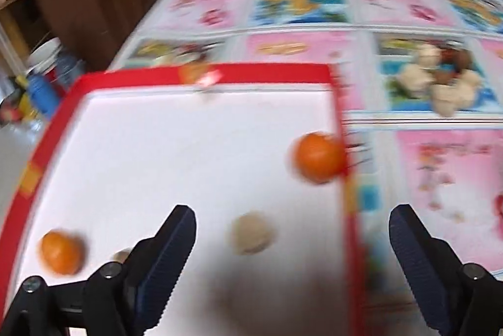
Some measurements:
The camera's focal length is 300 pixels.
What gripper opening do I need for the pale tan fruit at column 251, row 234? Reply in plain English.
Something like 1.1 in.
Give me the range from the camera to the red-rimmed white tray at column 122, row 75. Reply in plain English.
Approximately 10.4 in.
Let's figure out how wide the large orange at column 318, row 159 is. Reply in plain English.
Best guess: 1.4 in.
Quick one: depth of the pale tan fruit at column 251, row 234? Reply in plain English.
Its depth is about 6.7 in.
